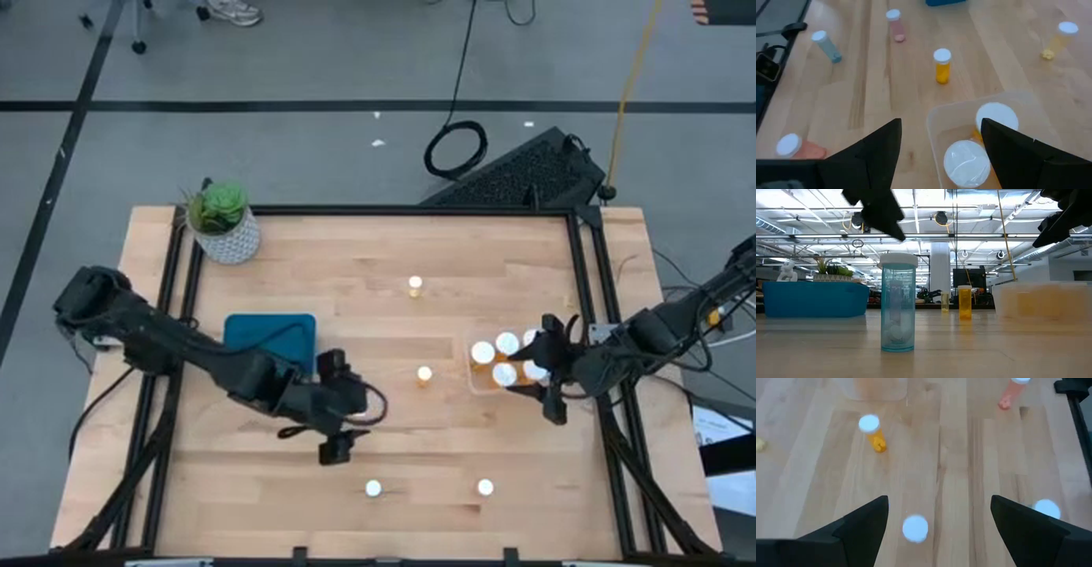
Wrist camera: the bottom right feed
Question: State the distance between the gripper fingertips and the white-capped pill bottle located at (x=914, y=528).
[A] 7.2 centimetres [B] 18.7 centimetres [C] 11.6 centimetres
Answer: [A]

